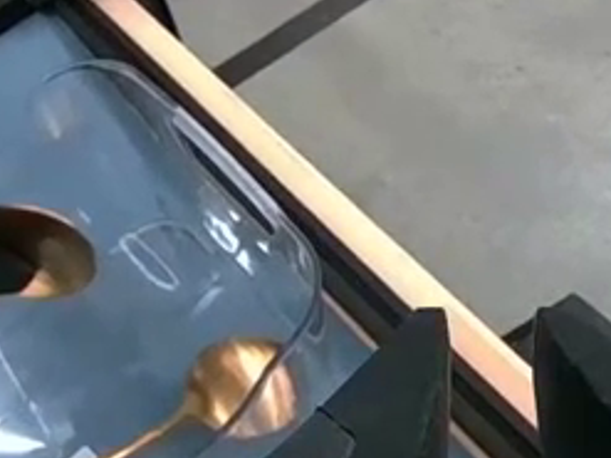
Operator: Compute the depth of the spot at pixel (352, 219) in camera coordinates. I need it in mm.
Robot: 411 millimeters
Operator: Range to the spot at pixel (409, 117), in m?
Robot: 1.481 meters
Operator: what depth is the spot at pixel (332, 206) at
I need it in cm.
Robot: 41.6 centimeters
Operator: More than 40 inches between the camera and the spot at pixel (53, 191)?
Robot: No
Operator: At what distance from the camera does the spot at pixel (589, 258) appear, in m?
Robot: 1.266 meters
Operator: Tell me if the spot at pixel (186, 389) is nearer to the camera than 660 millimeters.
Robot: Yes
